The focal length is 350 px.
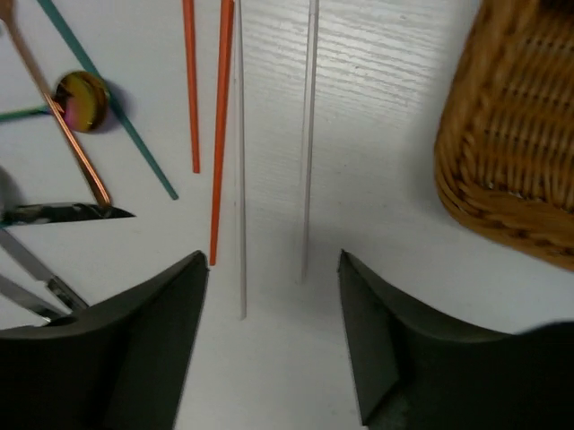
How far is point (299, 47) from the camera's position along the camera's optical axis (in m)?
0.229

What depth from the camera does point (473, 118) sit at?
0.550ft

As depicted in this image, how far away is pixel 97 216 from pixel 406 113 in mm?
258

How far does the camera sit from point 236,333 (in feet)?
0.986

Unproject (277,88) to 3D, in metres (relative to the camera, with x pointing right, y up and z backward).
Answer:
(-0.007, 0.090, -0.239)

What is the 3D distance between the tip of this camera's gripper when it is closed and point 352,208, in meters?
0.117

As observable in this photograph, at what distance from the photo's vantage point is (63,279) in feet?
1.064

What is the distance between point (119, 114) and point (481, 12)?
0.249 meters

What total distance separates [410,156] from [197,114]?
153 mm

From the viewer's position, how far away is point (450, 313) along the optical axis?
0.841ft

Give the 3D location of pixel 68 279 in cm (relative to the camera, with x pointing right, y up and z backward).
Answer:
(-20.3, -5.5, -32.3)

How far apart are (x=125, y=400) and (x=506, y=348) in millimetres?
66

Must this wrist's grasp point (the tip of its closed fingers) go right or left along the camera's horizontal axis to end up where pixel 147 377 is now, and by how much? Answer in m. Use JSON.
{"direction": "left", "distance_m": 0.025}

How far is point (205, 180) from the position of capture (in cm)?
26.8

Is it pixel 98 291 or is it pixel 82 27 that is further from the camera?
pixel 98 291

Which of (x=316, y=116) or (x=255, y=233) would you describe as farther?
(x=255, y=233)

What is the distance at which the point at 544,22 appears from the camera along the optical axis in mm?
195

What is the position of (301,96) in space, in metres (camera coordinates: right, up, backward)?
(0.010, 0.084, -0.237)

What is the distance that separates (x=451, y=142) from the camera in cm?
17.1

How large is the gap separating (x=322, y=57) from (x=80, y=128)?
0.595 feet

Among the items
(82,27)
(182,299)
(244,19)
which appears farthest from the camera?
(82,27)

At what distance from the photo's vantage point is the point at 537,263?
0.769ft

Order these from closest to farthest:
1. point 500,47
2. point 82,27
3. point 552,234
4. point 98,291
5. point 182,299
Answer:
point 182,299 < point 500,47 < point 552,234 < point 82,27 < point 98,291

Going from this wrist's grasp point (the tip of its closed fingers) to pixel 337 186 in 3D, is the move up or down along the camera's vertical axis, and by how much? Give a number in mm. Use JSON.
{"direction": "up", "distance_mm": 40}

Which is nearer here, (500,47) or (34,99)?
(500,47)

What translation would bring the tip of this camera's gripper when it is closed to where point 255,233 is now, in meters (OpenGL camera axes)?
(-0.018, 0.007, -0.122)

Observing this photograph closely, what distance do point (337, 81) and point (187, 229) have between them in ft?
0.523
